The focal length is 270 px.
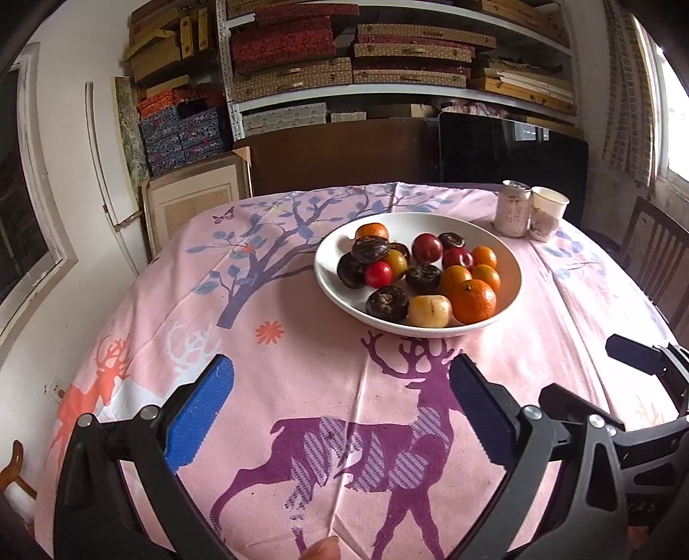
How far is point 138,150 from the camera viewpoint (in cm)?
101.7

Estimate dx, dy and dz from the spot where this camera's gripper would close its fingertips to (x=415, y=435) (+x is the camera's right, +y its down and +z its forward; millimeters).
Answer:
(58, 81, 43)

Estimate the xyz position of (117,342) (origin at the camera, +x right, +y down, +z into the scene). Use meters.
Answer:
(-0.293, 0.077, 0.250)

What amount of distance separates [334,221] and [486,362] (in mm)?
360

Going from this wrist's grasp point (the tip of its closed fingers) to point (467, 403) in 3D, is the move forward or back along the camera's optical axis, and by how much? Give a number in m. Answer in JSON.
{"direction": "back", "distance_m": 0.040}

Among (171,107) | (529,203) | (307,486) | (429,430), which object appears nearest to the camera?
(307,486)

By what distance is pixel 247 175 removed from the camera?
3.522 ft

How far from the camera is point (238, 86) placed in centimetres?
88.7

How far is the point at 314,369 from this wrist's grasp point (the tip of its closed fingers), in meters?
0.113

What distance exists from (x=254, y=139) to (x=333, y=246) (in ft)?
3.297

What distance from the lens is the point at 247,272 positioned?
0.370 metres

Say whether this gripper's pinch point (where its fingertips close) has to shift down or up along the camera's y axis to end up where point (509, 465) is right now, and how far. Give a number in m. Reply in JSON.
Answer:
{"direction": "down", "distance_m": 0.019}

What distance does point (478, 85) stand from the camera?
85.8 cm

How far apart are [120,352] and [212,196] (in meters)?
1.056

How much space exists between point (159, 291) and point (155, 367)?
15.1 centimetres

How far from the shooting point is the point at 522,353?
213mm

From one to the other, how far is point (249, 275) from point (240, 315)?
82 millimetres

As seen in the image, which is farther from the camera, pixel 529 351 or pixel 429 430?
pixel 529 351

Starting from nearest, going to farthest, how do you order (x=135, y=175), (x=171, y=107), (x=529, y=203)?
1. (x=529, y=203)
2. (x=171, y=107)
3. (x=135, y=175)

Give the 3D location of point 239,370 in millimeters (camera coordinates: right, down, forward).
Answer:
(-98, 84, 236)

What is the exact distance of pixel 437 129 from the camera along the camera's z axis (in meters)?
0.994

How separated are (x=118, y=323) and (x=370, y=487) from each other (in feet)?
1.232

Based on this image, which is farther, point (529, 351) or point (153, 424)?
point (529, 351)

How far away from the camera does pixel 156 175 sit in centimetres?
116.4

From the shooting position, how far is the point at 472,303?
0.703 ft

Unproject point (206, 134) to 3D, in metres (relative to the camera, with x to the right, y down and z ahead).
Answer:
(-0.685, -0.762, 1.071)
